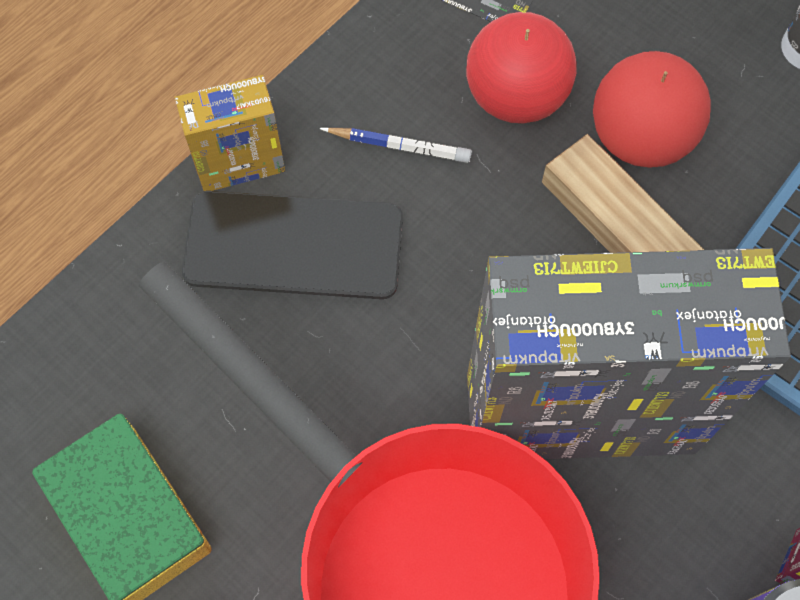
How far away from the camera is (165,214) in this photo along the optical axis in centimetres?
84.2

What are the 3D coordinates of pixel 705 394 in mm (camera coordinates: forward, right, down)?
(645, 172, 53)

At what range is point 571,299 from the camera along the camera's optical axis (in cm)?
59.7

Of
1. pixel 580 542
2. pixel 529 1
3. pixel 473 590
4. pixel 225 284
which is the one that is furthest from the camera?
pixel 529 1

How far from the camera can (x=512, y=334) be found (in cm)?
59.0

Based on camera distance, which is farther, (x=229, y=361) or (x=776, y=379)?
(x=776, y=379)

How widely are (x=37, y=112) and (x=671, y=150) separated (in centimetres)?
109.2

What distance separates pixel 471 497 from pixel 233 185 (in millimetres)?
290

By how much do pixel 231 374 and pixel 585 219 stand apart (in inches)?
11.58

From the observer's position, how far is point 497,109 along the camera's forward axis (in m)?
0.832

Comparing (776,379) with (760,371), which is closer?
(760,371)

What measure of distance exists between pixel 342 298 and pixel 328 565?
0.189 meters

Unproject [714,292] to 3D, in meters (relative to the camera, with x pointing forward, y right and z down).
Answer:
(0.599, 0.164, -0.004)

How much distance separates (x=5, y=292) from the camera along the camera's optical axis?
1.523m

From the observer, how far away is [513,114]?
32.70 inches

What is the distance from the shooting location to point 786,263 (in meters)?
0.813

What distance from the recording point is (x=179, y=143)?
63.28 inches
